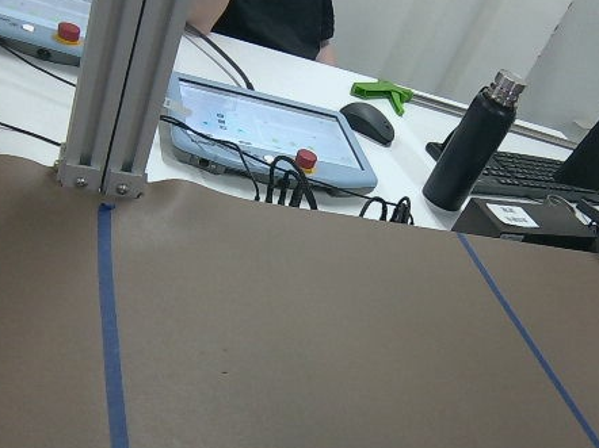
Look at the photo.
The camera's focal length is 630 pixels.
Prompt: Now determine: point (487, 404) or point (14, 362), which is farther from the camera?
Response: point (487, 404)

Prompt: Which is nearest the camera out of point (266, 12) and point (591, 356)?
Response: point (591, 356)

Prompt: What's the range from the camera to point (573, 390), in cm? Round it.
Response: 57

